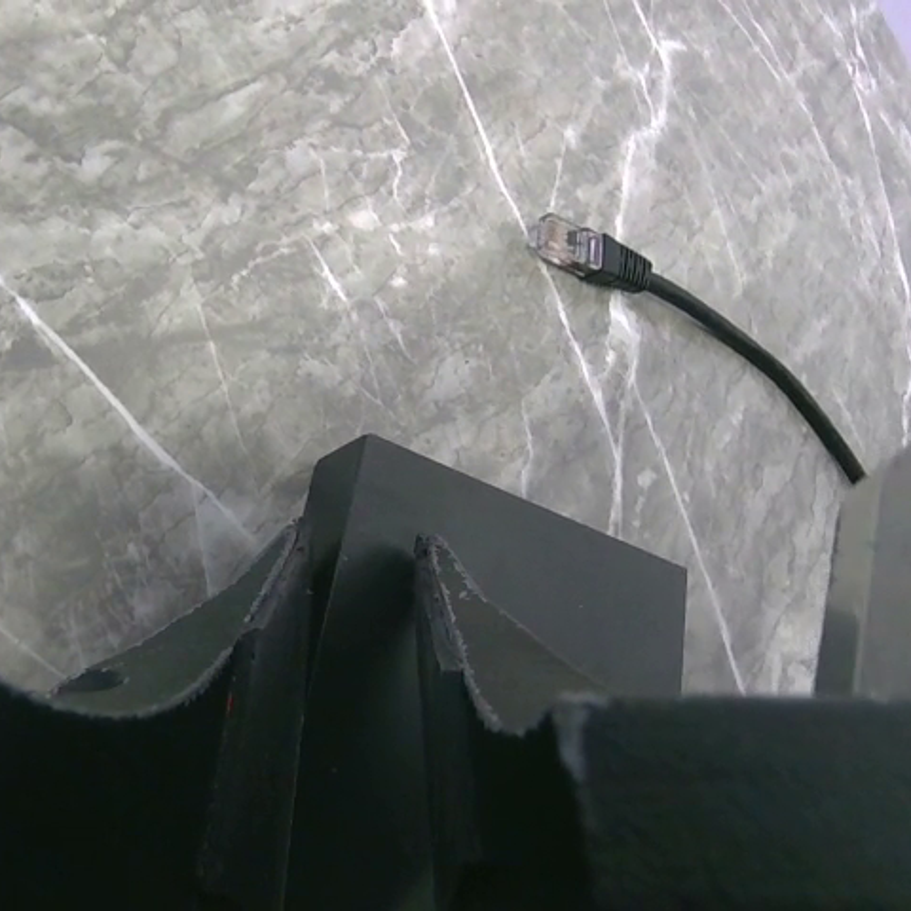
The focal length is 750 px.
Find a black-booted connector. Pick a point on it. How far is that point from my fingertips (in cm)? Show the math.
Where the fingertips would meet: pixel (368, 548), depth ≈ 14.9 cm
Black-booted connector: pixel (587, 255), depth ≈ 23.3 cm
Forward = object depth - fingertip depth = 23.3 - 14.9 = 8.4 cm
Right of the fingertips ≈ 6.6 cm
Down from the fingertips ≈ -8.2 cm
Total distance = sqrt(forward^2 + right^2 + down^2) = sqrt(8.4^2 + 6.6^2 + (-8.2)^2) = 13.5 cm
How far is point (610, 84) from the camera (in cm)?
27.6
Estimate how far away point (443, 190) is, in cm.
21.8
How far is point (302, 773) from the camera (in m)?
0.13
